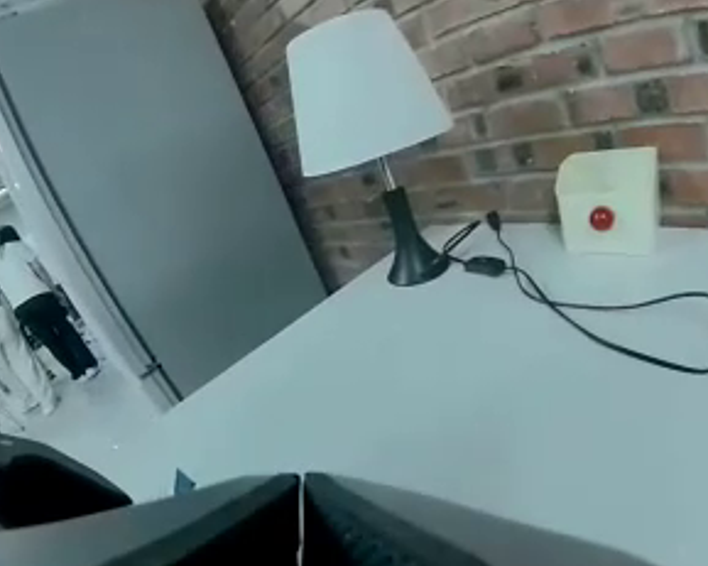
How much more remote from the camera is pixel <52, 50> than pixel <383, 25> in m? A rough figure will do. 0.14
Tell me how far into the scene pixel <226, 251> sits, measured from the camera. Report lengths in m. A rough figure will do. 0.85
For my depth test, please say which of pixel <47, 94> and pixel <498, 319> is the farther object. pixel <47, 94>
Say the depth of pixel <72, 99>. Report lengths in m. A rough figure will do. 0.58
i need the depth for pixel <60, 128>
Report lengths in m. A rough figure will do. 0.57
Distance of pixel <226, 251> relative to pixel <383, 25> in m? A rough figure will do. 0.61
Kindly provide the distance between pixel <72, 99> and pixel <498, 319>. Report lengths in m. A rough figure will do. 0.86
